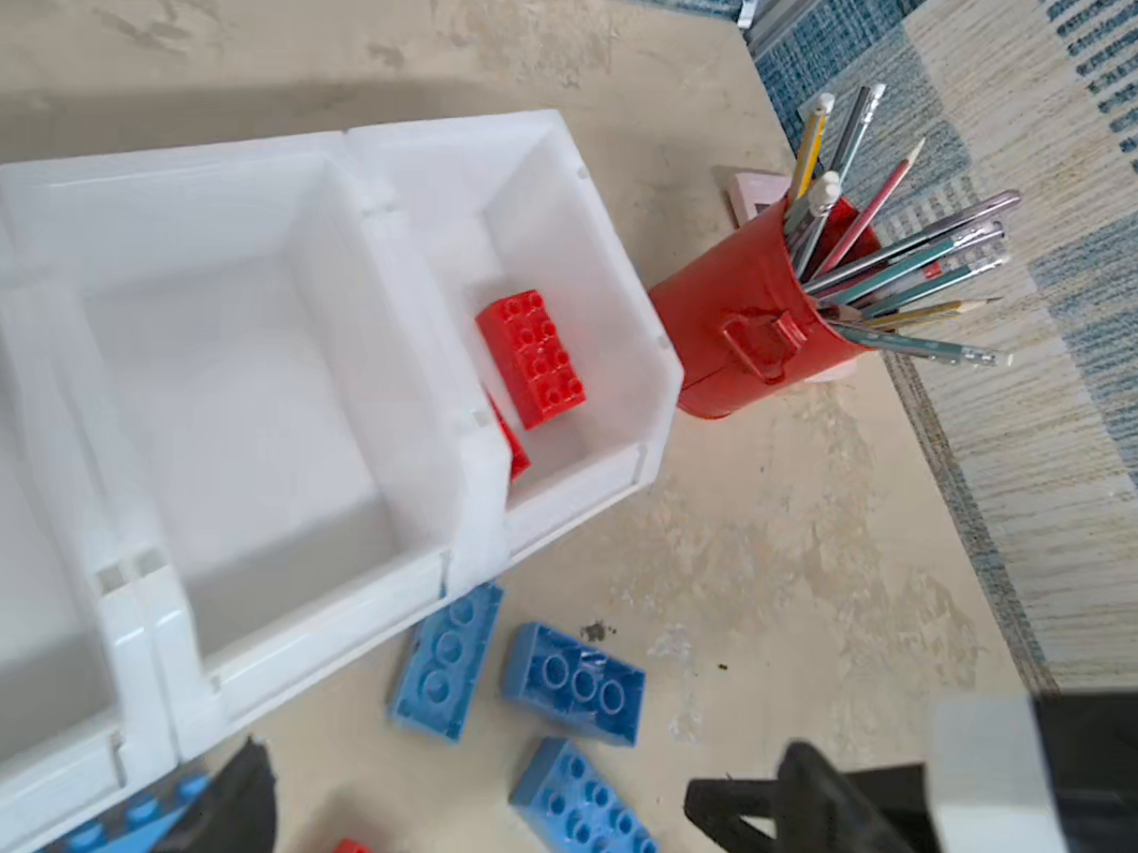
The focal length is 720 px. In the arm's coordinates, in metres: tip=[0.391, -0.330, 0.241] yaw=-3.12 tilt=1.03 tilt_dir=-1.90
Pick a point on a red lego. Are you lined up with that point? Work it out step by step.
Red lego: pixel (530, 358)
Spot straight below the gripper: (217, 765)
Gap right in the picture ≈ 0.119 m
Gap up in the picture ≈ 0.174 m
Picture right, in the arm's axes = (cos(yaw), sin(yaw)) = (cos(-3.12), sin(-3.12)) = (-1.000, -0.022)
Picture up, in the arm's axes = (-sin(yaw), cos(yaw)) = (0.022, -1.000)
Move = gap right × picture right + gap up × picture up = 0.119 × (-1.000, -0.022) + 0.174 × (0.022, -1.000) = (-0.115, -0.177) m
Goal = tip + move = (0.391, -0.330) + (-0.115, -0.177) = (0.276, -0.507) m
Distance to move = √((-0.115)² + (-0.177)²) = 0.211 m
Lined up (within 0.02 m)? 0.211 ≥ 0.02, so no
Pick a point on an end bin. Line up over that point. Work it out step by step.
End bin: pixel (605, 232)
Spot straight below the gripper: (217, 765)
Gap right in the picture ≈ 0.127 m
Gap up in the picture ≈ 0.216 m
Picture right, in the arm's axes = (cos(yaw), sin(yaw)) = (cos(-3.12), sin(-3.12)) = (-1.000, -0.022)
Picture up, in the arm's axes = (-sin(yaw), cos(yaw)) = (0.022, -1.000)
Move = gap right × picture right + gap up × picture up = 0.127 × (-1.000, -0.022) + 0.216 × (0.022, -1.000) = (-0.122, -0.219) m
Goal = tip + move = (0.391, -0.330) + (-0.122, -0.219) = (0.269, -0.549) m
Distance to move = √((-0.122)² + (-0.219)²) = 0.251 m
Already lined up (within 0.02 m)? 0.251 ≥ 0.02, so no
